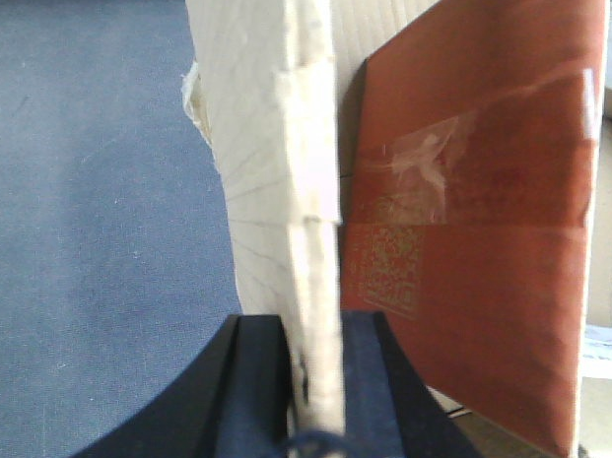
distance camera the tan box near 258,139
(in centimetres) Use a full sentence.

The tan box near 258,139 sits 10.5 centimetres from the camera.

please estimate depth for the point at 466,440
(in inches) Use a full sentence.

The point at 466,440 has a depth from the camera of 2.7 inches.

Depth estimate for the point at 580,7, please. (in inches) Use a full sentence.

From the viewpoint of this photo, the point at 580,7 is 4.9 inches away.

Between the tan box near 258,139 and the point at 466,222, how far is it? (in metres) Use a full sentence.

Measured in 3D, the distance from the point at 466,222 to the tan box near 258,139 is 0.085 metres.

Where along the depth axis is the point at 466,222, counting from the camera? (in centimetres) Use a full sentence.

The depth of the point at 466,222 is 16.0 centimetres.

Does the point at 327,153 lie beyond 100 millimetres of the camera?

No

